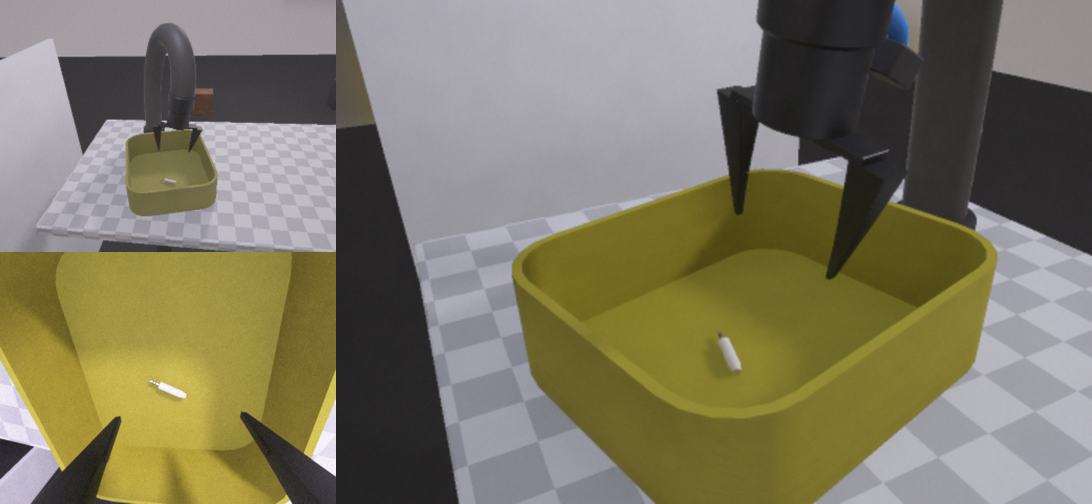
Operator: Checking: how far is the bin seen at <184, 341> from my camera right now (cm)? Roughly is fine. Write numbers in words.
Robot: Twenty centimetres.
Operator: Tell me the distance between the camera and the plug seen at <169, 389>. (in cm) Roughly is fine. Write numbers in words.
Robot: Twenty-two centimetres.
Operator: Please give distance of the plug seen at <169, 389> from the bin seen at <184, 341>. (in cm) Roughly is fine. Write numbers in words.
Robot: Seven centimetres.
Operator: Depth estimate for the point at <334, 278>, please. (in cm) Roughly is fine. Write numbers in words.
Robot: Eleven centimetres.
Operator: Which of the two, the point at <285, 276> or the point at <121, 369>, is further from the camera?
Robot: The point at <121, 369>.
